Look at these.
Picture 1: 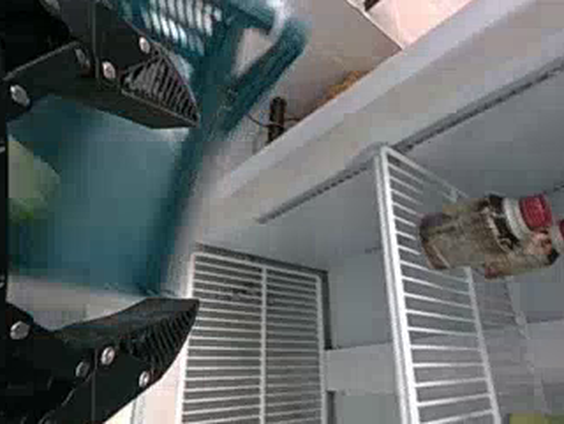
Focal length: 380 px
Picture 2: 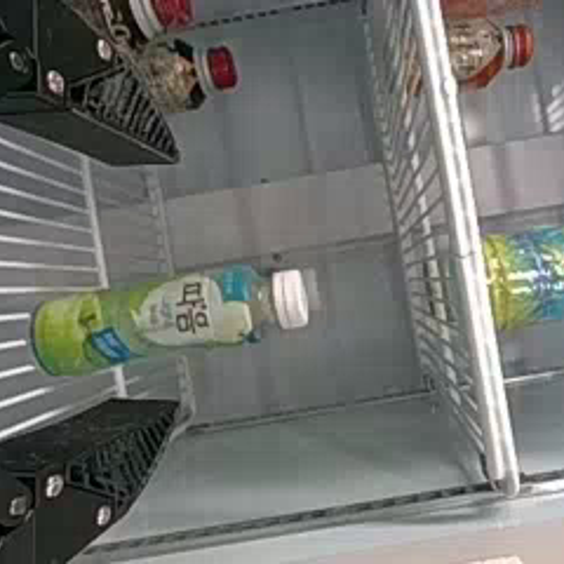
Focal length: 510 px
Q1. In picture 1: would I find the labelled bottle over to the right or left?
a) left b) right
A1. b

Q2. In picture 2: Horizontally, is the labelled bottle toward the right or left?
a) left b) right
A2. a

